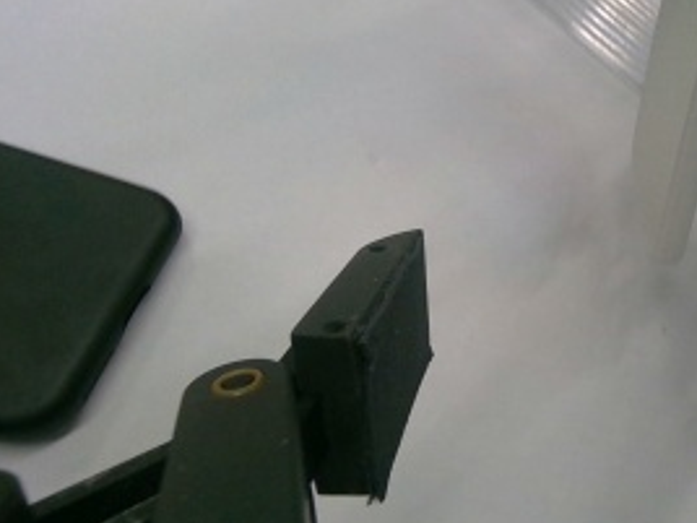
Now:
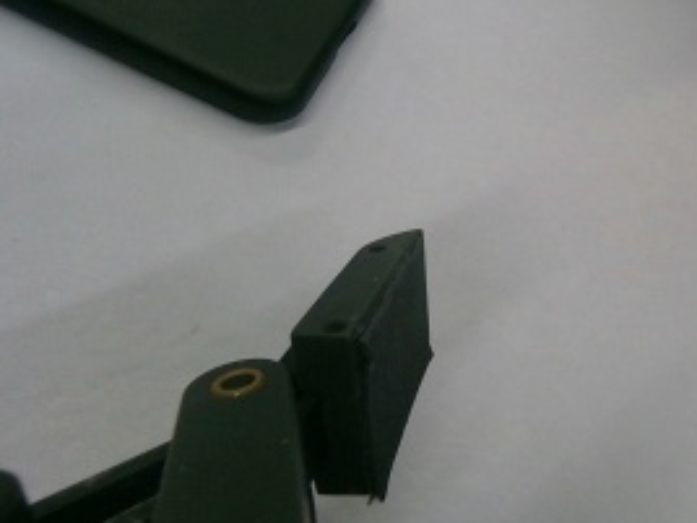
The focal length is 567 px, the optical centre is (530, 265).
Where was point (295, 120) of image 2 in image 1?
[70, 425]
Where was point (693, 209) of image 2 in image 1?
[561, 393]
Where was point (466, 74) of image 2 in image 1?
[288, 303]
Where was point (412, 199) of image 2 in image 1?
hidden
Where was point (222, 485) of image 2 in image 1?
on the gripper
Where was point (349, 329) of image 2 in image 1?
on the gripper
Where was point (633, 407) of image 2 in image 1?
out of view
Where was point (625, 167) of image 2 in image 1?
[479, 366]
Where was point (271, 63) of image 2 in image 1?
[29, 375]
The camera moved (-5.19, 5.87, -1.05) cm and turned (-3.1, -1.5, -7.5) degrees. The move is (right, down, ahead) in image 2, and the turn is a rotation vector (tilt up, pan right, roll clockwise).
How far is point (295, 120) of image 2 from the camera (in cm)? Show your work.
In image 1: (70, 425)
Lens distortion: small
With the camera's turn undone = (70, 425) rotated by (3.1, 1.5, 7.5) degrees = (84, 331)
Shift in x = 84 - 295 = -211 px
Pixels from centre = 84 - 530 = -446 px
Depth = (focal length × move right - pixels from centre × move ahead) / shift = (567 × (-5.19) - (-446) × (-1.05)) / (-211) = (-2942.73 - 468.3) / (-211) = -3411.03 / (-211) = 16.2 cm
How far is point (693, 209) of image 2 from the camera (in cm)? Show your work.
In image 1: (561, 393)
Lens distortion: small
With the camera's turn undone = (561, 393) rotated by (3.1, 1.5, 7.5) degrees = (561, 365)
Shift in y = 365 - 209 = 156 px
Pixels from centre = 365 - 265 = 100 px
Depth = (focal length × move down - pixels from centre × move ahead) / shift = (567 × 5.87 - 100 × (-1.05)) / 156 = (3328.29 - (-105)) / 156 = 3433.29 / 156 = 22.0 cm
